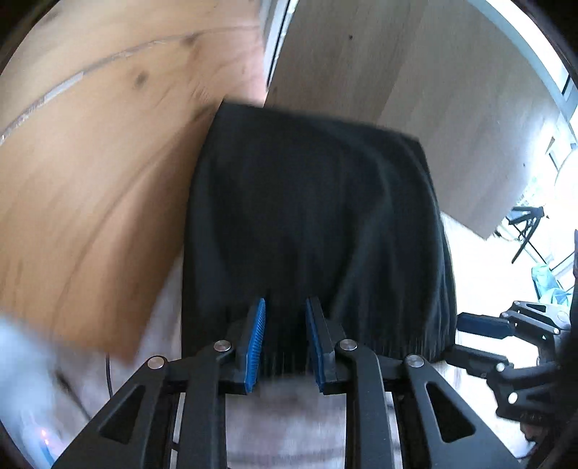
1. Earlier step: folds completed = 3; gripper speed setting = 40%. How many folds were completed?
3 folds were completed.
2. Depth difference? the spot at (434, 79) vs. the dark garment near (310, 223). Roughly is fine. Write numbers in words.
Eight centimetres
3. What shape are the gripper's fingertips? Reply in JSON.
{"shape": "pointed"}
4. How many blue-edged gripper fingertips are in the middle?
There are two blue-edged fingertips in the middle.
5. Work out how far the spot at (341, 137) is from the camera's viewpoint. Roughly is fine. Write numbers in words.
Seventeen centimetres
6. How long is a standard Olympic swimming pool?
50 metres
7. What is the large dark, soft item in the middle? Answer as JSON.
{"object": "piece of dark cloth"}
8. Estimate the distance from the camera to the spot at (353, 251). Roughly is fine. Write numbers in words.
Fourteen centimetres
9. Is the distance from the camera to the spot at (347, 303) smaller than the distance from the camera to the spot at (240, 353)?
No
